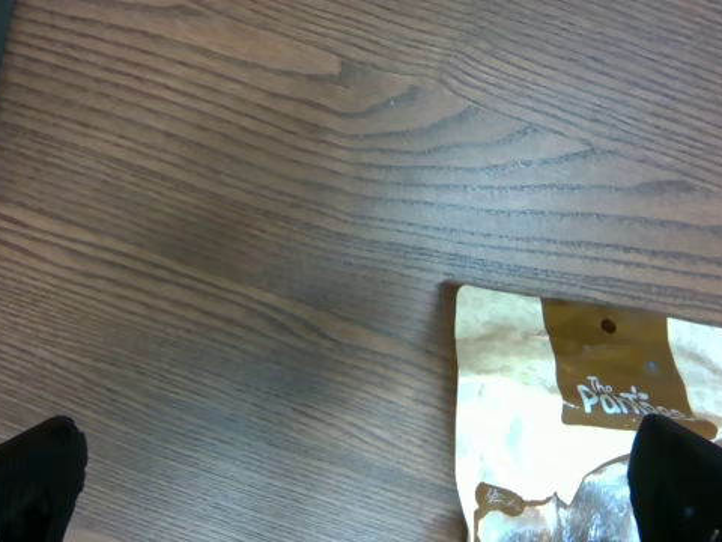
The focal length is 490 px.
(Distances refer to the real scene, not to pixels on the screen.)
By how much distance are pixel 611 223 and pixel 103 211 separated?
0.263 metres

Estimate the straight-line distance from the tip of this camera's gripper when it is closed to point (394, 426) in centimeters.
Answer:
17.8

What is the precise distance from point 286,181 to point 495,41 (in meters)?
0.125

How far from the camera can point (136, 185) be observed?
0.247 metres

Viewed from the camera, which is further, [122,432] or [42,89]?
[122,432]

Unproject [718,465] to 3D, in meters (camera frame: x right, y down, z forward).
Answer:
(0.050, 0.028, 0.070)

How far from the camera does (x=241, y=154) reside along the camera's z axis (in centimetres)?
24.7

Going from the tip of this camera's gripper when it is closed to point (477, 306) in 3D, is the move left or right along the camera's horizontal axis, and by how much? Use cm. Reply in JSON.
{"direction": "right", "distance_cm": 6.4}

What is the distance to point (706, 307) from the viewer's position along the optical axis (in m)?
0.261

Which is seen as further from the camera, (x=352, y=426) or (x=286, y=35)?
(x=352, y=426)

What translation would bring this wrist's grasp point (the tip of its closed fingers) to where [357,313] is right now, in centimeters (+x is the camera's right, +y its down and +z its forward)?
(0.2, -1.2, 16.2)

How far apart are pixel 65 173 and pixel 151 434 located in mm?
146

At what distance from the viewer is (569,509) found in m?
0.253

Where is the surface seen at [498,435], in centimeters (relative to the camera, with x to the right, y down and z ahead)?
(7.0, 8.4, 25.1)

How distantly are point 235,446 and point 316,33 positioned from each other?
22.0cm

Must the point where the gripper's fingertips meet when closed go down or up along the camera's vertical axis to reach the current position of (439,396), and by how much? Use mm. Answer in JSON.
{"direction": "down", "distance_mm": 33}

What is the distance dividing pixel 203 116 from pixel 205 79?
1.9 cm

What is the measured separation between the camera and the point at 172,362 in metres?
0.258

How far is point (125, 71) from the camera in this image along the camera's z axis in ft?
0.790

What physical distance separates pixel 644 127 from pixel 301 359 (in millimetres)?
212

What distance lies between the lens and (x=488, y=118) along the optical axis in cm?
24.8

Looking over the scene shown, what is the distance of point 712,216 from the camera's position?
0.839ft

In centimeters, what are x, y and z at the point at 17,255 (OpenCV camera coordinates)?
(-18.2, -0.8, 25.0)

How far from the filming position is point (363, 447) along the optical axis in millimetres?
266
